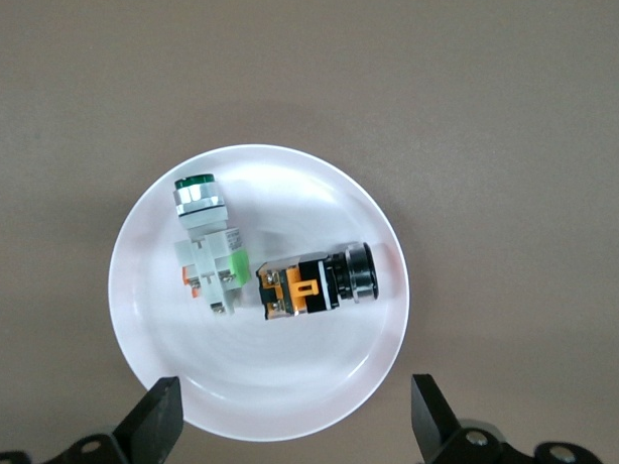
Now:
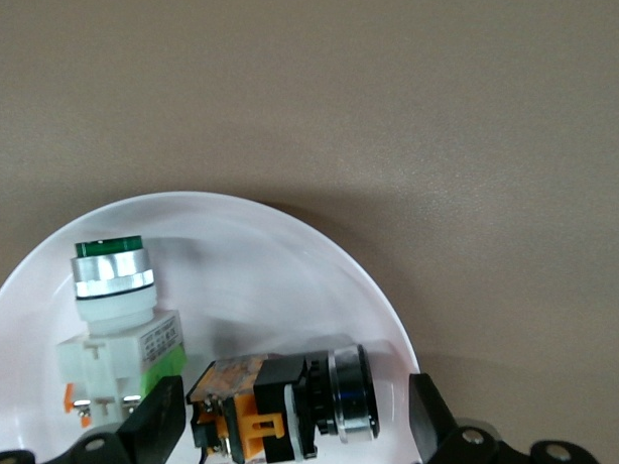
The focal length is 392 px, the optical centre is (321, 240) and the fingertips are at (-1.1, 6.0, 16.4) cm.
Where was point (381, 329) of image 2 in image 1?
[379, 236]
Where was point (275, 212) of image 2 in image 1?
[306, 156]
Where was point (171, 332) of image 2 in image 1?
[239, 238]
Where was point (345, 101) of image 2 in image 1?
[350, 83]
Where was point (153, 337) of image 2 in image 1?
[231, 236]
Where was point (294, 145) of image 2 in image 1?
[317, 115]
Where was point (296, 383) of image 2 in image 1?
[325, 261]
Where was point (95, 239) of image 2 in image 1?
[187, 177]
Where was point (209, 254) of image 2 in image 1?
[259, 189]
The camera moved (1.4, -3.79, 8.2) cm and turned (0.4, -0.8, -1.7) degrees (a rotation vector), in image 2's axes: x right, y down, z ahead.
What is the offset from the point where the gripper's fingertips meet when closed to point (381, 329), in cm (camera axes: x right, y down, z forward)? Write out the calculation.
Match in image 1: (379, 236)
Lens distortion: small
Corrected for the turn = (379, 236) rotated by (-0.4, 0.8, 1.7) degrees = (385, 241)
Shift in y = 241 - 329 = -88 px
Pixels from centre = 241 - 240 = 1 px
Depth = (focal length * move down - pixels from centre * move ahead) / shift = (392 * (-3.79) - 1 * 8.2) / (-88) = (-1485.68 - 8.2) / (-88) = -1493.88 / (-88) = 17.0 cm
Right of the camera = (x - centre x) * depth / focal length = (381 - 321) * 17.0 / 392 = 2.6 cm
Down from the camera = (y - centre y) * depth / focal length = (329 - 240) * 17.0 / 392 = 3.9 cm
From the fingertips = (right, down, depth) - fingertips = (2.6, 3.9, 17.0) - (-1.1, 6.0, 16.4) = (3.7, -2.1, 0.6) cm
Between the fingers? no
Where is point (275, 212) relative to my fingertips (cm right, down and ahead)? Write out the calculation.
Match in image 1: (306, 156)
Lens distortion: small
Corrected for the turn = (306, 156) rotated by (-0.4, 0.8, 1.7) degrees = (314, 159)
Shift in y = 159 - 212 = -53 px
Pixels from centre = 159 - 240 = -81 px
Depth = (focal length * move down - pixels from centre * move ahead) / shift = (392 * (-3.79) - (-81) * 8.2) / (-53) = (-1485.68 - (-664.2)) / (-53) = -821.48 / (-53) = 15.5 cm
Right of the camera = (x - centre x) * depth / focal length = (275 - 321) * 15.5 / 392 = -1.8 cm
Down from the camera = (y - centre y) * depth / focal length = (212 - 240) * 15.5 / 392 = -1.1 cm
From the fingertips = (right, down, depth) - fingertips = (-1.8, -1.1, 15.5) - (-1.1, 6.0, 16.4) = (-0.7, -7.1, -0.9) cm
Between the fingers? no
